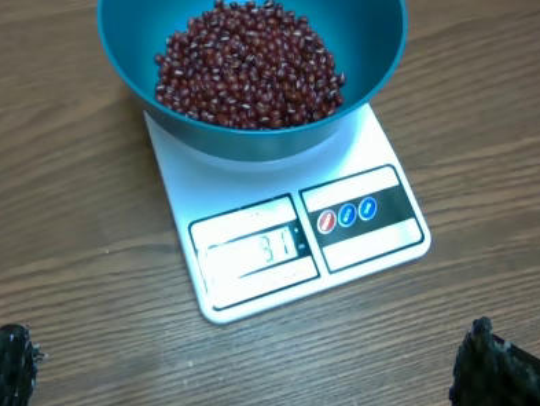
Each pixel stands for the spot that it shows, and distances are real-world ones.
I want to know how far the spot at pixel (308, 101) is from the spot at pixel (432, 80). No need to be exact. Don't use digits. One hundred thirty-seven millimetres
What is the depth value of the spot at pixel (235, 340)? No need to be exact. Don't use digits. Two hundred sixty-seven millimetres
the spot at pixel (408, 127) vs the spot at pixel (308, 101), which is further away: The spot at pixel (408, 127)
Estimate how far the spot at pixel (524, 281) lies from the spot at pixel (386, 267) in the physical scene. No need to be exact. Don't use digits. Ninety-six millimetres
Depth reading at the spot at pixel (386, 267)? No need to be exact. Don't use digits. Two hundred eighty-one millimetres
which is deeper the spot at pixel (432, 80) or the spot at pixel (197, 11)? The spot at pixel (432, 80)
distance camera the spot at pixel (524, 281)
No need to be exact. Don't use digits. Two hundred ninety-seven millimetres
